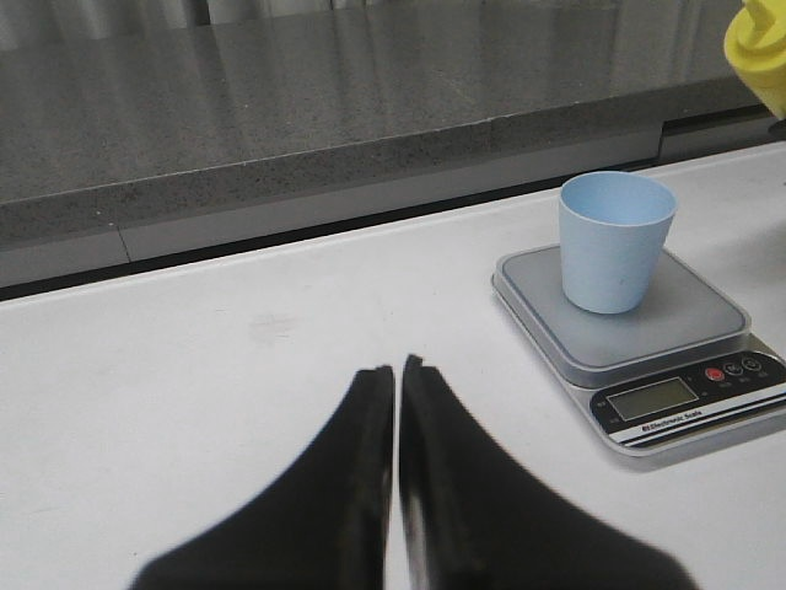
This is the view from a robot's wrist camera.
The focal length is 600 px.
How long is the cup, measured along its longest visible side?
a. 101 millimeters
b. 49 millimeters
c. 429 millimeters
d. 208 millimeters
a

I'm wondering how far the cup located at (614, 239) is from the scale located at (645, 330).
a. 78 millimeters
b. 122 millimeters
a

